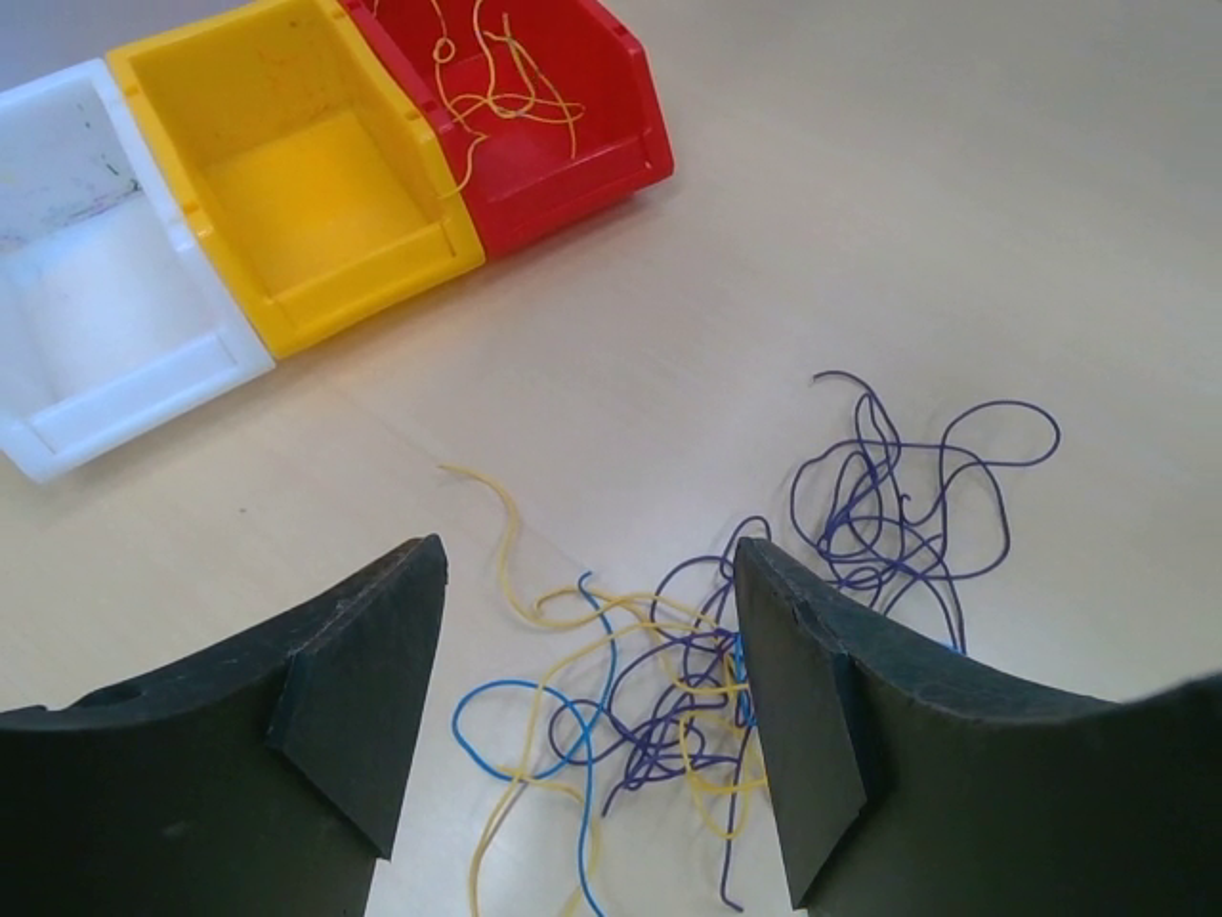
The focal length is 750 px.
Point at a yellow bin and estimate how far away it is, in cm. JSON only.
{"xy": [308, 172], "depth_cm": 45.2}
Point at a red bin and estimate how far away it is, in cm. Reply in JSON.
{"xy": [537, 96], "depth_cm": 47.2}
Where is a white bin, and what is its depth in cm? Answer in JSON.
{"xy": [125, 333], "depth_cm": 40.9}
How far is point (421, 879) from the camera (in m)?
0.31
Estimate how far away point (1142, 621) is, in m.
0.36
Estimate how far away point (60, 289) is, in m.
0.42
